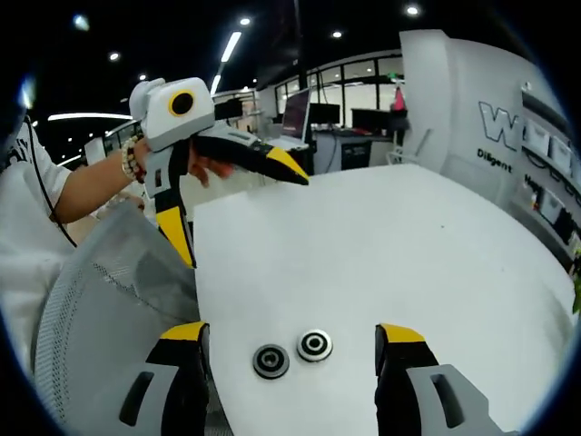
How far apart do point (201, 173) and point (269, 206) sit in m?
0.297

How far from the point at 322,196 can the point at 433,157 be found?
5.574ft

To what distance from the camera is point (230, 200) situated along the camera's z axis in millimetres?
573

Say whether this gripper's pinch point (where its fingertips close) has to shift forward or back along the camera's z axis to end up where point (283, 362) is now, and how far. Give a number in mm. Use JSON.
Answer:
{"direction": "forward", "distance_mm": 51}

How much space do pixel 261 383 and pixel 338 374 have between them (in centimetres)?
8.9

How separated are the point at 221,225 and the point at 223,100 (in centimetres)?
543.5

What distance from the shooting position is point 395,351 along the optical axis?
0.071 meters

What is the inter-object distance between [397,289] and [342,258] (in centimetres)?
11.5

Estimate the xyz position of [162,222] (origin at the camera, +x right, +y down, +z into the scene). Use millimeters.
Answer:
(-104, -7, 128)

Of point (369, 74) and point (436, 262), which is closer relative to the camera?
point (436, 262)

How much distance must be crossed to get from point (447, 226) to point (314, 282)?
0.420 metres

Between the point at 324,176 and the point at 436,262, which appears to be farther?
the point at 324,176

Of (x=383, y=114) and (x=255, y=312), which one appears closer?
(x=255, y=312)

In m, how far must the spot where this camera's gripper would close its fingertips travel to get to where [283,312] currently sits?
0.141

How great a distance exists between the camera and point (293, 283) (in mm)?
300

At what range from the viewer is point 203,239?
16.10 inches

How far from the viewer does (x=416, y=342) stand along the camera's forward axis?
72mm

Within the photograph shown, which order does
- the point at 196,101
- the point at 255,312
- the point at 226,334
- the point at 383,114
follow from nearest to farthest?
the point at 196,101 < the point at 226,334 < the point at 255,312 < the point at 383,114

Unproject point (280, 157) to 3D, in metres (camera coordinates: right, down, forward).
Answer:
(-0.012, -0.071, 0.177)

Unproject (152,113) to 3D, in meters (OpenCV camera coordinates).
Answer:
(-0.127, -0.107, 0.113)

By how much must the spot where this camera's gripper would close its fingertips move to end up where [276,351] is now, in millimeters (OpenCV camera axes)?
(-23, 76, 63)

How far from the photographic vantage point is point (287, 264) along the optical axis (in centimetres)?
33.5

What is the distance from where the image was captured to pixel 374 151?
202.2 cm

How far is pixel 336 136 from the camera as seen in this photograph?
6.106 feet

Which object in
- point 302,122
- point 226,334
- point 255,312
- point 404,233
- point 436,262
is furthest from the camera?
point 302,122

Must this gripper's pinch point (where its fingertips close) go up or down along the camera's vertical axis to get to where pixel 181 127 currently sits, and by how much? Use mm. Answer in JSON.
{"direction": "up", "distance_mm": 161}

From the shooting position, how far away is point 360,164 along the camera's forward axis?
2102mm
